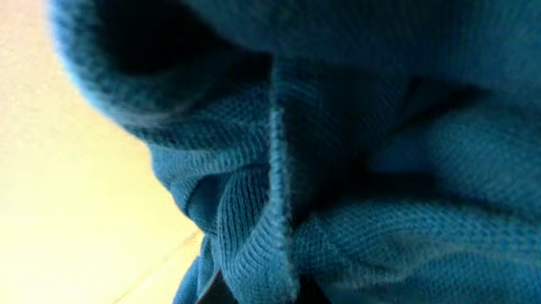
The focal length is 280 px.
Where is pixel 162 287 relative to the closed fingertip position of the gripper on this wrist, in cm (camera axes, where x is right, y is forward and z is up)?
(-18.2, 37.6, -20.1)

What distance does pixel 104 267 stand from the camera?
0.466 metres

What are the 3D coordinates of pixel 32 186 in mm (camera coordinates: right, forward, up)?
(-297, 342, -44)

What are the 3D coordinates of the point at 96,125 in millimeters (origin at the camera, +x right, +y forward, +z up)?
(-207, 329, 31)

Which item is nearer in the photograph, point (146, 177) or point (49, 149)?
point (49, 149)

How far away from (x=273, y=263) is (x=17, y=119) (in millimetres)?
366

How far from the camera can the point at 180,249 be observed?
19.53 inches

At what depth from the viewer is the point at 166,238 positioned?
48.2 cm

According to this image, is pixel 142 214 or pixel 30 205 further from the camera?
pixel 142 214

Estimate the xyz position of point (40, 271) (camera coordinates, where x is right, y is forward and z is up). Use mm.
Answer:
(-353, 422, -188)

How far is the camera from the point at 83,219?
398 millimetres

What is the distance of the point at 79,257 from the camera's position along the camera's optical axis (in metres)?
0.435

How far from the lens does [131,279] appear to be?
0.509m

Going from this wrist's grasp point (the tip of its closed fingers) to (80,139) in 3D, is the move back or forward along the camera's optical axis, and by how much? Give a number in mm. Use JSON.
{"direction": "forward", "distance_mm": 236}

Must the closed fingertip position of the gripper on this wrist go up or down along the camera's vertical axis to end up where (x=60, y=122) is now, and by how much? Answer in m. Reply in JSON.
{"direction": "up", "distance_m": 0.068}

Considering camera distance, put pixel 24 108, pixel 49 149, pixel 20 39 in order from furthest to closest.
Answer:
1. pixel 49 149
2. pixel 24 108
3. pixel 20 39

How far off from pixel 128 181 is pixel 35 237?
0.155 metres

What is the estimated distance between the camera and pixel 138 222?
0.439 meters

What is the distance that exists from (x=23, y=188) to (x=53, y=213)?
0.053 m

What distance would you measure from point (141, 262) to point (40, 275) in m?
0.145

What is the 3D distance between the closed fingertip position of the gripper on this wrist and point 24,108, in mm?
336

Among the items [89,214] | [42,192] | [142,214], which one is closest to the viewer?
[42,192]

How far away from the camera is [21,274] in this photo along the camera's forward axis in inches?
16.22

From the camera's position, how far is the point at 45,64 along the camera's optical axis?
275 mm

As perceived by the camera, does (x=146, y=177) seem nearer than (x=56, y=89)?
No

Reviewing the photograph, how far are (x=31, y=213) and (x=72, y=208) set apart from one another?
0.149ft

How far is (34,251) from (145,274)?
182 mm
